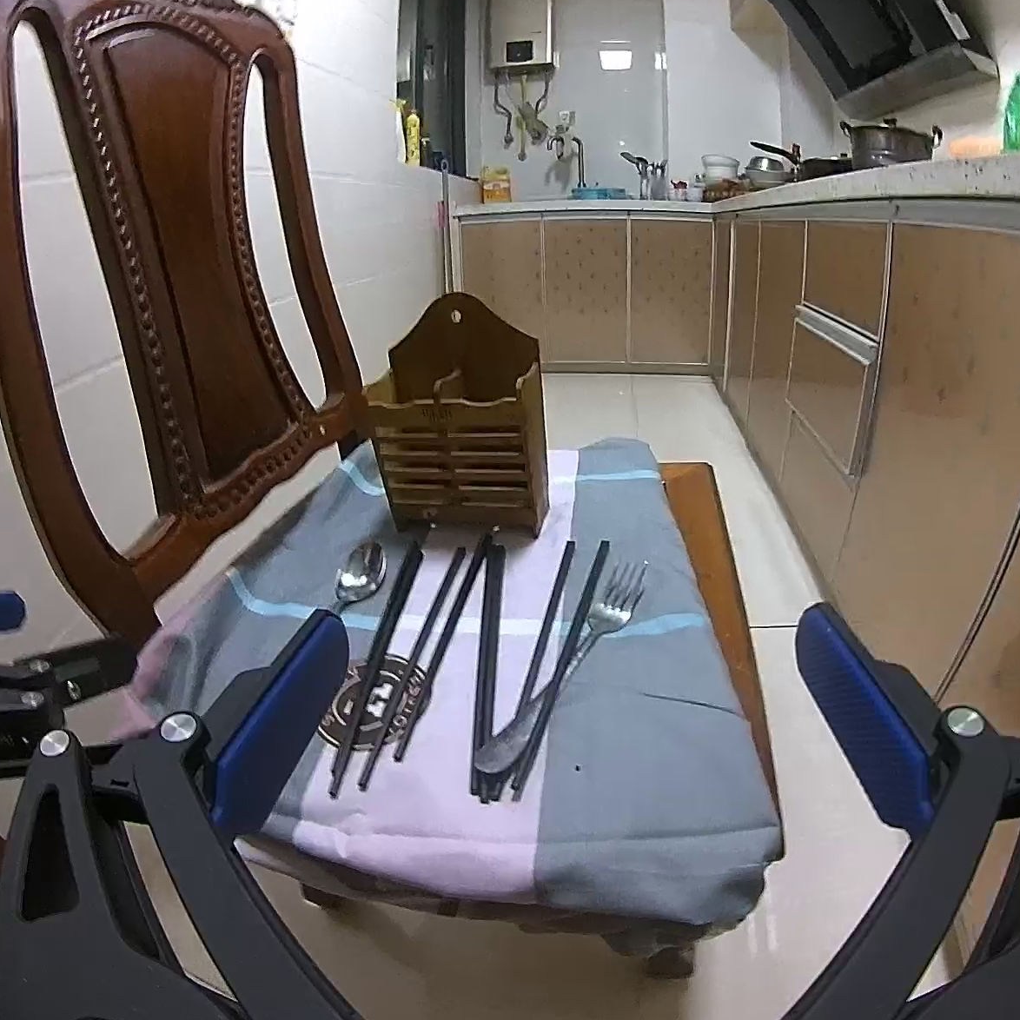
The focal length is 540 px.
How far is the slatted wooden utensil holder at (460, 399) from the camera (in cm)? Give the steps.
Actual size ~ 20.2 cm
Edge pixels: (448, 295), (462, 524)
Size in pixels = sqrt((462 - 448)**2 + (524 - 295)**2) = 229 px
Distance = focal length * actual size / size in pixels = 540 * 20.2 / 229 = 47.6 cm
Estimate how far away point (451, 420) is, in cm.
42.0
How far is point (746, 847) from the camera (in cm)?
19.2
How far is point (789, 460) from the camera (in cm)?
123.1
